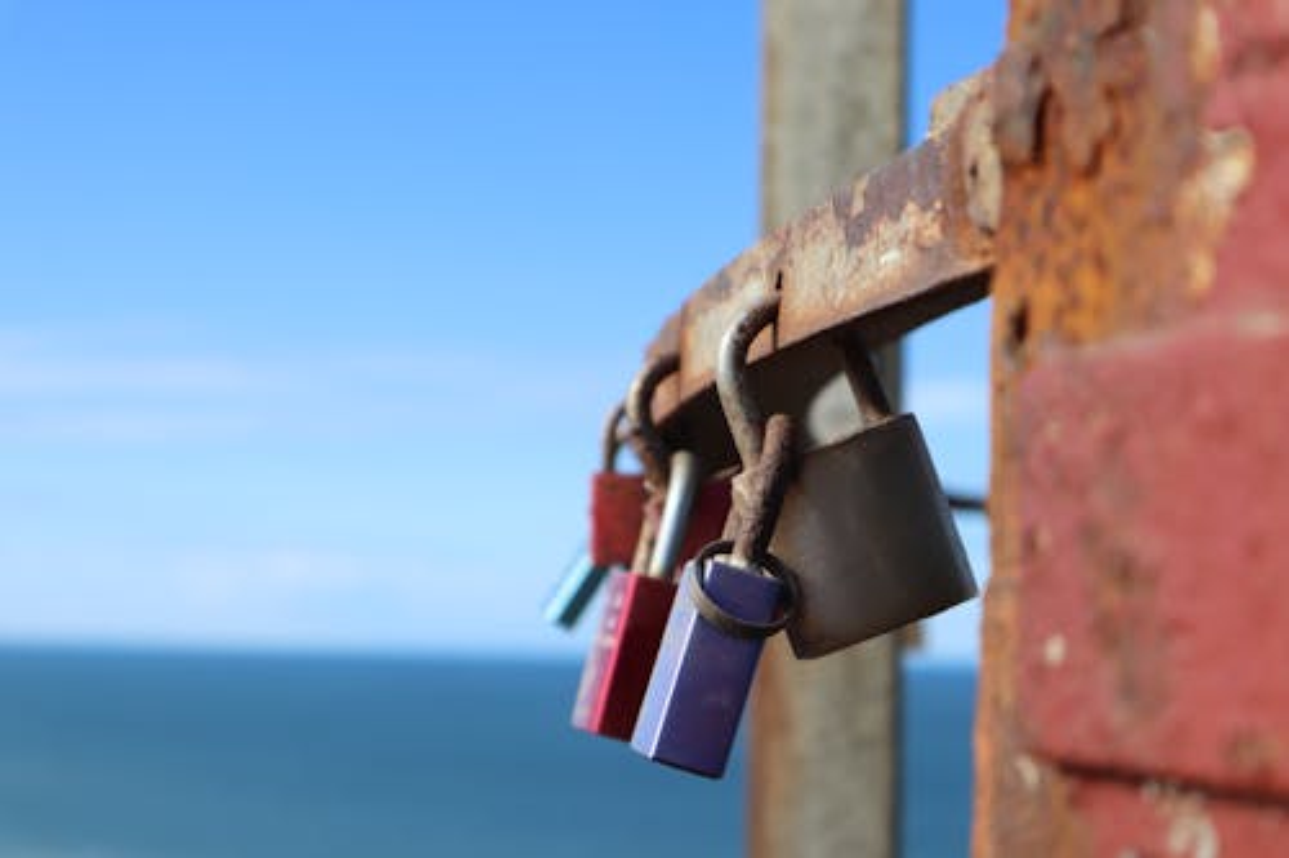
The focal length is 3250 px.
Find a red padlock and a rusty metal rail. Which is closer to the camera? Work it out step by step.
Red padlock: pixel (645, 575), depth ~ 68.1 cm
Rusty metal rail: pixel (852, 264), depth ~ 53.9 cm
Depths: 53.9 < 68.1
Closer to the camera: rusty metal rail
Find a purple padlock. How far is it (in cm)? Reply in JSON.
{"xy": [725, 586], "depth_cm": 53.0}
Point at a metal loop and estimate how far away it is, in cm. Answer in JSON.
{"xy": [741, 382], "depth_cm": 56.2}
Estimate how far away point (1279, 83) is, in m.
0.41
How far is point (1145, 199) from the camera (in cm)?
42.6
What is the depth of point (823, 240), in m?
0.55
